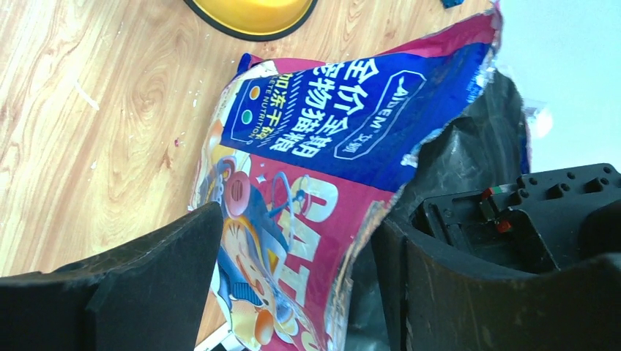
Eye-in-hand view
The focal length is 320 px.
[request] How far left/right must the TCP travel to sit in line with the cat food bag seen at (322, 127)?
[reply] Right by 0.6 inches
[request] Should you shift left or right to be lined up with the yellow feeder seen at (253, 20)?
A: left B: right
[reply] A
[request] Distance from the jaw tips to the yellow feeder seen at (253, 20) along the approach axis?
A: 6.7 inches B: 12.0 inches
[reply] B
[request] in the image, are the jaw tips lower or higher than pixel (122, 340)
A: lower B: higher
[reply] B
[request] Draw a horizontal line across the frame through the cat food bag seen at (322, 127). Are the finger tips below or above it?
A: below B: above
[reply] A
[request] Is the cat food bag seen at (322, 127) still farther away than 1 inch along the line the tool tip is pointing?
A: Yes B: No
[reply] A
